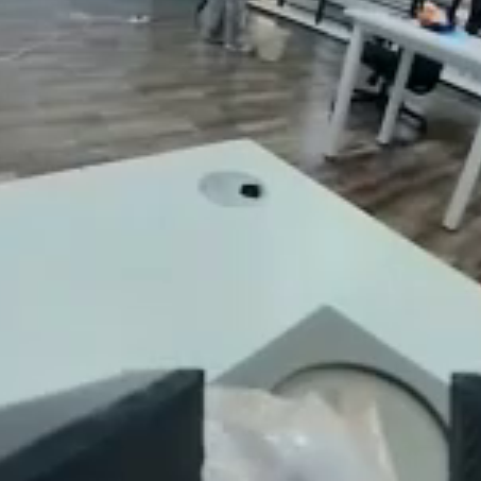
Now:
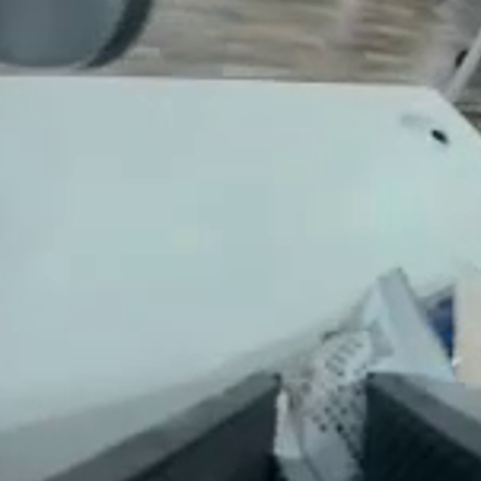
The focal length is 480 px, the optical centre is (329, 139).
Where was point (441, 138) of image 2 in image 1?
[254, 191]
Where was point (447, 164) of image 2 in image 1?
[268, 217]
